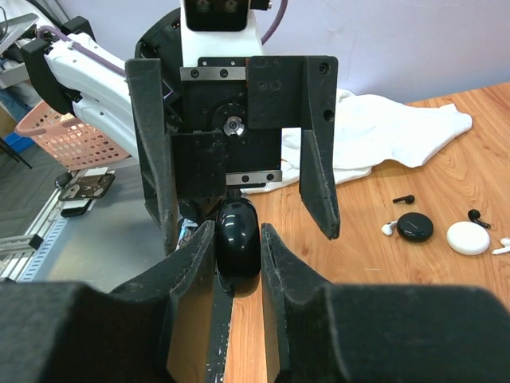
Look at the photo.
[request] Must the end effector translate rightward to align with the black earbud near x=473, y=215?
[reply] Yep
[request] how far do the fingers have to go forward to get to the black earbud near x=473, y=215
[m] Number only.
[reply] 0.178
